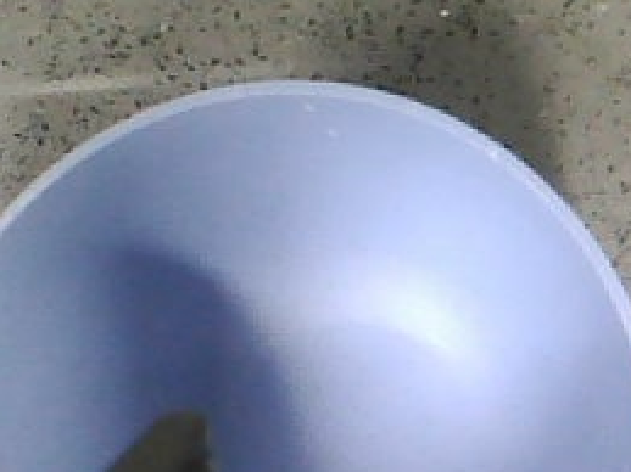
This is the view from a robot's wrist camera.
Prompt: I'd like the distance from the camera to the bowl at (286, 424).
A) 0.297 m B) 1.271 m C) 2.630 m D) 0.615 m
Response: A)

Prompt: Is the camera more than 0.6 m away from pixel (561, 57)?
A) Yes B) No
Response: B)

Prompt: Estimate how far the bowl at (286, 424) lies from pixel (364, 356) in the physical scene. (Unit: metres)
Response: 0.025 m

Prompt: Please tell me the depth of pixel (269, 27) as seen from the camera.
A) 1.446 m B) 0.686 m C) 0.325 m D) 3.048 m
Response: C)

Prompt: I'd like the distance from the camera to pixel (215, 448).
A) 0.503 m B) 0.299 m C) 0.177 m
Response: B)

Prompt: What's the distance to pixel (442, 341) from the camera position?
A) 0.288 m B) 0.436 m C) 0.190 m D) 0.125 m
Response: A)

